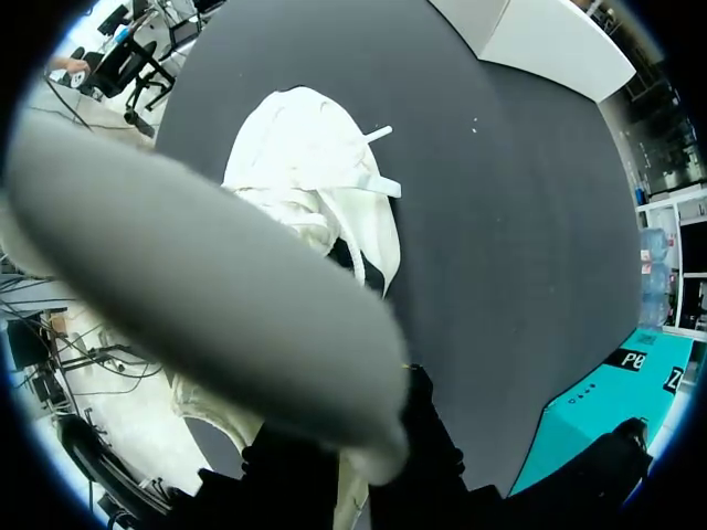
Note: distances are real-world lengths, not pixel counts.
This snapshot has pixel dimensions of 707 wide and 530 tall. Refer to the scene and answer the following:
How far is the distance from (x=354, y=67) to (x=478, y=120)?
0.433 ft

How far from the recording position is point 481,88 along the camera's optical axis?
17.0 cm

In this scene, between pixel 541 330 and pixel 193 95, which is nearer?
pixel 541 330

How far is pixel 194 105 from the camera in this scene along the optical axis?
0.18 metres

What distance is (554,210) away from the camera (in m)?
0.16

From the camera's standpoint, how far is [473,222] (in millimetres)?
166

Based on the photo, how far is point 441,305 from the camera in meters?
0.16

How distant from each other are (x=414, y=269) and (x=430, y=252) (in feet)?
0.06

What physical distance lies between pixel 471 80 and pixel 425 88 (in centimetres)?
6.4

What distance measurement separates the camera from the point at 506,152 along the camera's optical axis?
167mm

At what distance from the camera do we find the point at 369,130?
171 mm

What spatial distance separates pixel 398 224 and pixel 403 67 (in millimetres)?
169

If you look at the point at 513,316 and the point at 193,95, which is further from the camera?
the point at 193,95

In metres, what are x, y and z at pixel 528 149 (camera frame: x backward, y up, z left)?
(-0.166, 0.111, -0.173)

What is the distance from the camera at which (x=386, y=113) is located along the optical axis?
0.17 metres

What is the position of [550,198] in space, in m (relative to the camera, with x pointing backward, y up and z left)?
(-0.164, 0.061, -0.191)

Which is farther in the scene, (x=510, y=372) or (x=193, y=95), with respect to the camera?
(x=193, y=95)

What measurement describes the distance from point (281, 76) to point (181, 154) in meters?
0.13

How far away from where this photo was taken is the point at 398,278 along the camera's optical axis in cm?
16.5

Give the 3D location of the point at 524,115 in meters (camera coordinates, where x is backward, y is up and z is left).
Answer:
(-0.167, 0.158, -0.184)

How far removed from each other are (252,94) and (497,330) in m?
0.32
